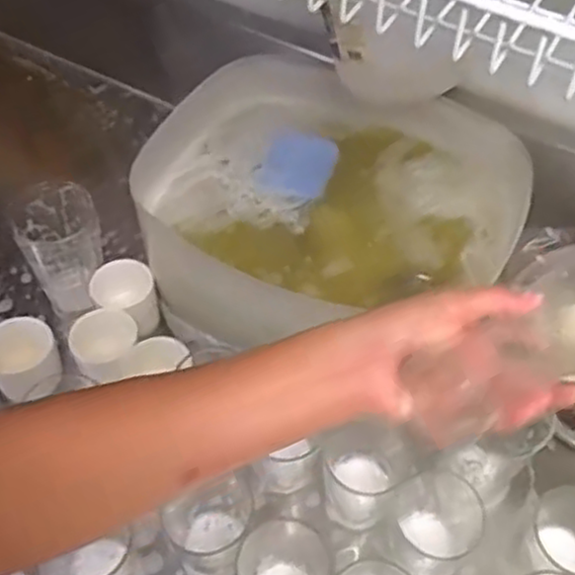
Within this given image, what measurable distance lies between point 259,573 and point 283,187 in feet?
1.297

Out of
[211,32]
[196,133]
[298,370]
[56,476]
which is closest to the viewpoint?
[56,476]

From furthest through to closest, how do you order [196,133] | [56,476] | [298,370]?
[196,133], [298,370], [56,476]

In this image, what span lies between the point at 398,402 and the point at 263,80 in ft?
1.681

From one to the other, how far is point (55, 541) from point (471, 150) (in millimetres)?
570

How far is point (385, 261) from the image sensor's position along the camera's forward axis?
2.389 ft

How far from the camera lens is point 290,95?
87.3 cm

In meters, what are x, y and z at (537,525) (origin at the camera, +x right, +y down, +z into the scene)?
(0.232, 0.219, 0.668)

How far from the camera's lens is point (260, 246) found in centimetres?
75.3

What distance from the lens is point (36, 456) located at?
0.413 metres

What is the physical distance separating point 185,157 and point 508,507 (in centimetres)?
49.8

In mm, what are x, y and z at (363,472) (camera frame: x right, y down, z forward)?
(74, 178, 706)

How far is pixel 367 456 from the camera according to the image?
713 millimetres

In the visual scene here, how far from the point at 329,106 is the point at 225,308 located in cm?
31.8

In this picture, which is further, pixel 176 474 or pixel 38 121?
pixel 38 121

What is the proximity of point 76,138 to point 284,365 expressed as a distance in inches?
28.21

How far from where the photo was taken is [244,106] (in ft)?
2.850

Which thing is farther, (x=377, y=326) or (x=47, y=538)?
(x=377, y=326)

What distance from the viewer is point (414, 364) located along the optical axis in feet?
1.458

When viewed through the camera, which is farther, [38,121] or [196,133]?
[38,121]

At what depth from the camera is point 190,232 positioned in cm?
75.8

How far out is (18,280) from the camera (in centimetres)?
86.6

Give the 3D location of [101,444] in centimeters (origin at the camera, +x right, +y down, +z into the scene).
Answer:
(-10.5, 8.9, 42.6)
